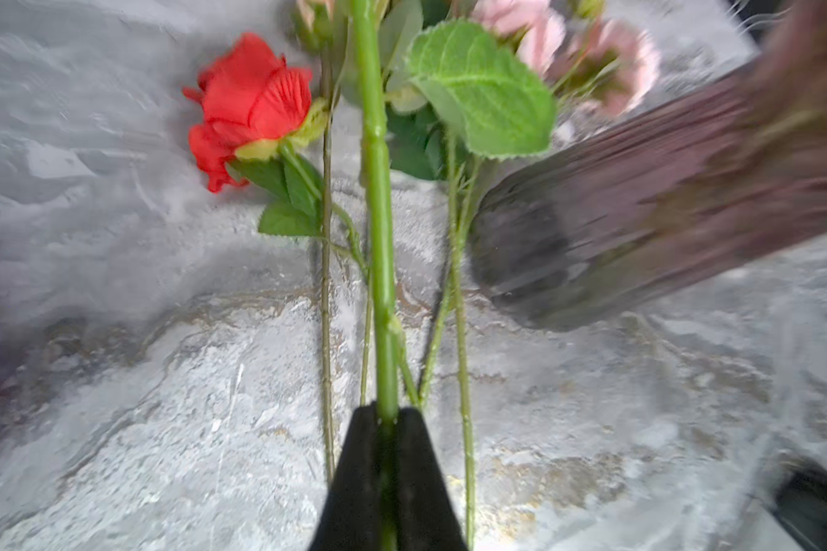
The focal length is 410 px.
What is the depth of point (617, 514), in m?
0.261
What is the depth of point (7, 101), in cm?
24.0
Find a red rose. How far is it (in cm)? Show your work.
Pixel: (252, 96)
Opposite edges: (193, 155), (286, 63)
Size in the image = √((286 - 193)² + (155 - 63)²) = 131 px
Actual size ≈ 7.3 cm
Depth = focal length × actual size / size in the image = 410 × 7.3 / 131 = 22.8 cm
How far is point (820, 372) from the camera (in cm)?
33.8
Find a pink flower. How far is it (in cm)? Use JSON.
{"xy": [513, 9], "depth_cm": 29.6}
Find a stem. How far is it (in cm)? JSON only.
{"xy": [374, 200], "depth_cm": 8.8}
